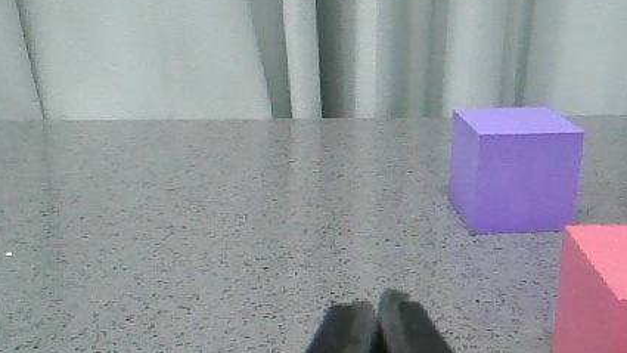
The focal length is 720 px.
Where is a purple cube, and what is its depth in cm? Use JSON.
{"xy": [514, 155], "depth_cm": 39.9}
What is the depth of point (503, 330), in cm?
31.6
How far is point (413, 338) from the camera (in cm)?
10.4
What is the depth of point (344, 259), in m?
0.381
